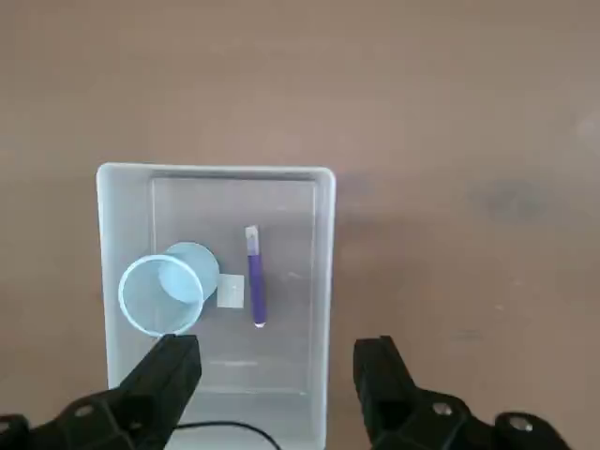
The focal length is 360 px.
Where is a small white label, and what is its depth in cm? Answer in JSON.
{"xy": [230, 290], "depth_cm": 48.2}
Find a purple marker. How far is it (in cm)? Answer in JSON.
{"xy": [255, 262], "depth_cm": 47.4}
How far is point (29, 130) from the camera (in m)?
0.453
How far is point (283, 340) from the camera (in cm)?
49.4
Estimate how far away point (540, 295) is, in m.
0.490
